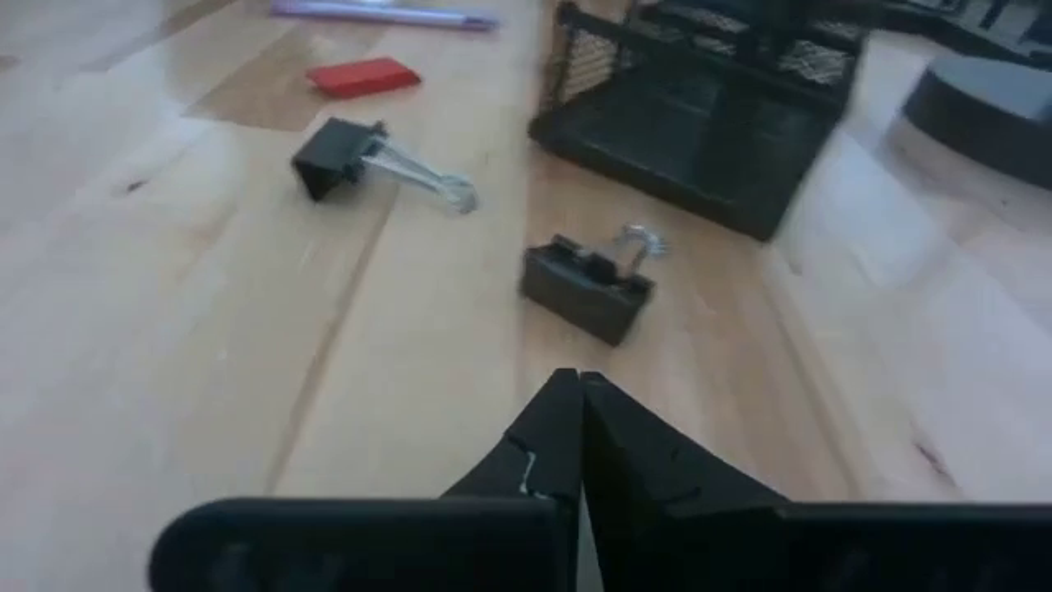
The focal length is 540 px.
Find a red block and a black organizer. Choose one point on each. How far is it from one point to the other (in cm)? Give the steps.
Red block: pixel (365, 74), depth ≈ 23.8 cm
Black organizer: pixel (707, 99), depth ≈ 28.0 cm
Offset across the image ≈ 16.7 cm
Depth offset = 28.0 - 23.8 = 4.2 cm
Total distance = √(offset across the image² + depth offset²) = √(16.7² + 4.2²) = 17.2 cm
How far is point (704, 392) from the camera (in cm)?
13.4
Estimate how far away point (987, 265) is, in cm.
20.5
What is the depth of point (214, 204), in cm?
16.1
